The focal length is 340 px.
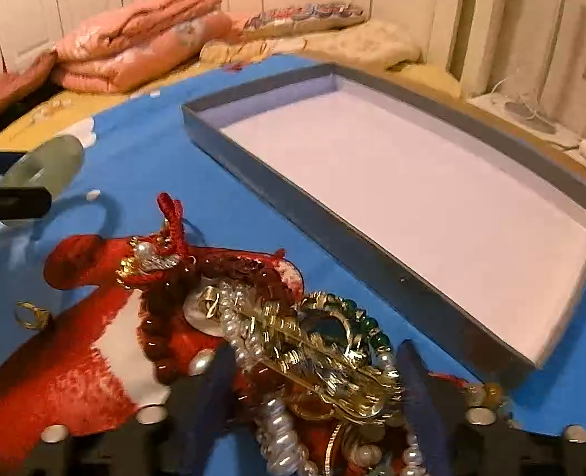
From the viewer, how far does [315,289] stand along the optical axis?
0.17 m

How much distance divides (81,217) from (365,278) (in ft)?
0.66

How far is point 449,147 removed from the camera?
256 millimetres

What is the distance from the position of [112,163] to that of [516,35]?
102.5 centimetres

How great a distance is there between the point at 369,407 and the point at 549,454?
5.8cm

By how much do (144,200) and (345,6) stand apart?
972mm

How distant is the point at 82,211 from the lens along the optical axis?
221 millimetres

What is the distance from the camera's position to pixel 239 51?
93.2 centimetres

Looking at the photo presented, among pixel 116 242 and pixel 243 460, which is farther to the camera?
pixel 116 242

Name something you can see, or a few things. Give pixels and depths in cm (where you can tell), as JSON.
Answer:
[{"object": "grey tray", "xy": [469, 326], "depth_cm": 11.6}, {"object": "small gold ring", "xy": [32, 313]}]

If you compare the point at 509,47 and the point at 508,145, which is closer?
the point at 508,145

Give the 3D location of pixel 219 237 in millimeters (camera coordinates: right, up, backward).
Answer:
(-42, 1, -193)

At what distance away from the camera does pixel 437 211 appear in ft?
0.66

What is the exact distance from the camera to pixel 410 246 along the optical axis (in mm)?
181

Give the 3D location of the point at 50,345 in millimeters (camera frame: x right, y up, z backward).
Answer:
(-131, -54, -144)

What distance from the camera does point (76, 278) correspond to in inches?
6.94

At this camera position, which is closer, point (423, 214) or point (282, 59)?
point (423, 214)

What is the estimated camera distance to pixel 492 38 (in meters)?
0.73
